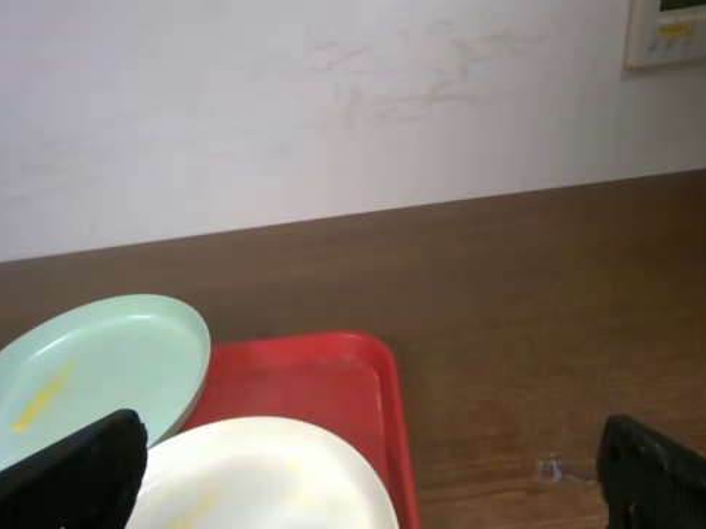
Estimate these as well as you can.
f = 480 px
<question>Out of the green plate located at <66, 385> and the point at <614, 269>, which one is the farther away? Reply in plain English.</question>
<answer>When the green plate located at <66, 385> and the point at <614, 269> are compared by camera distance, the farther is the point at <614, 269>.</answer>
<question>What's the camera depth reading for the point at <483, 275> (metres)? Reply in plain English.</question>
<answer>The depth of the point at <483, 275> is 0.458 m.</answer>
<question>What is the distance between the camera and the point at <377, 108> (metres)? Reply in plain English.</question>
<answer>The distance from the camera to the point at <377, 108> is 0.562 m.</answer>
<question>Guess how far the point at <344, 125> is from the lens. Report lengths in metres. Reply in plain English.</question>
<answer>The camera's distance to the point at <344, 125> comes out to 0.571 m.</answer>
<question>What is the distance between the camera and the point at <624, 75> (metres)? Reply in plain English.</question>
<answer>In this image, the depth of the point at <624, 75> is roughly 0.546 m.</answer>
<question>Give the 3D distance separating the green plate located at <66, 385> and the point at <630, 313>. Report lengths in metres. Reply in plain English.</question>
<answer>The green plate located at <66, 385> and the point at <630, 313> sit about 0.451 m from each other.</answer>
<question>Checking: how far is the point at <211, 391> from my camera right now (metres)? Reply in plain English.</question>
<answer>Looking through the camera, the point at <211, 391> is about 0.367 m away.</answer>
